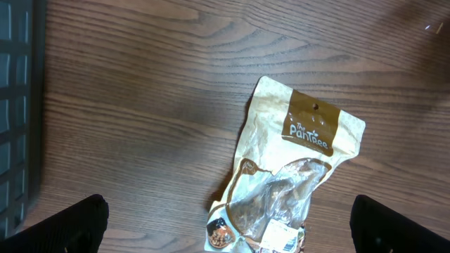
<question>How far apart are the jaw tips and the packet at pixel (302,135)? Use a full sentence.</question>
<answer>The packet at pixel (302,135) lies roughly 19.6 cm from the fingertips.</answer>
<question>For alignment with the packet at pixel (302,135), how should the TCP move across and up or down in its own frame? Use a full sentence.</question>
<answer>The in-plane displacement from the gripper axis to the packet at pixel (302,135) amounts to 9.0 cm to the right and 5.5 cm down.</answer>
